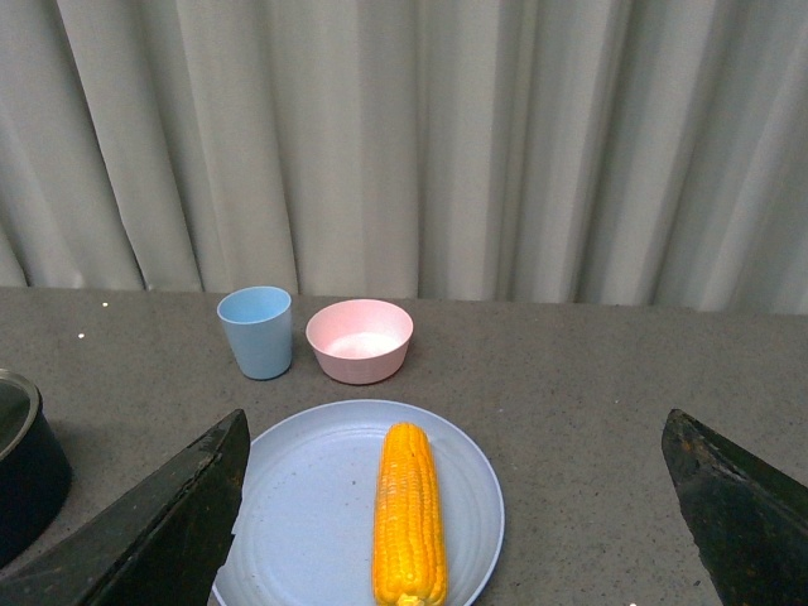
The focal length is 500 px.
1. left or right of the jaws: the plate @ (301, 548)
Left
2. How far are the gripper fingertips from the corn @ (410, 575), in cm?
25.6 cm
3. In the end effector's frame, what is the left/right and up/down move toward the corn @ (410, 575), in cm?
0.4 cm to the left / 23.0 cm down
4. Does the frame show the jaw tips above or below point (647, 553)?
Above
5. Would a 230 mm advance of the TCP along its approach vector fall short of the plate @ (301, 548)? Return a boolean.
False
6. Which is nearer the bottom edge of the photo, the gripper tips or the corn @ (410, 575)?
The corn @ (410, 575)
